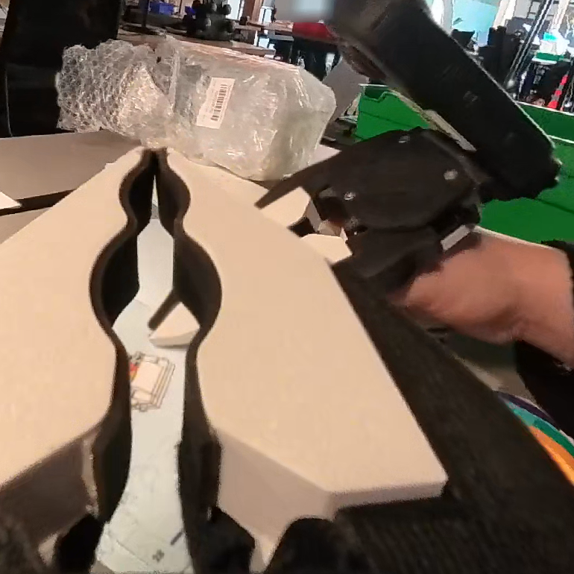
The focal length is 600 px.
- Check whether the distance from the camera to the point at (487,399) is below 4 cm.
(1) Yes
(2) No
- 2
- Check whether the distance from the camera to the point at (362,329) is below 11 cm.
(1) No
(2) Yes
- 2
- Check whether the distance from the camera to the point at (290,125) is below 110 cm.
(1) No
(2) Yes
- 2
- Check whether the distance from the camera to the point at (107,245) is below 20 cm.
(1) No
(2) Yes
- 2
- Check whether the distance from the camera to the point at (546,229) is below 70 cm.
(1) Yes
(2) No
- 1
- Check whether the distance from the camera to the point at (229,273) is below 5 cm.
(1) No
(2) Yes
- 1
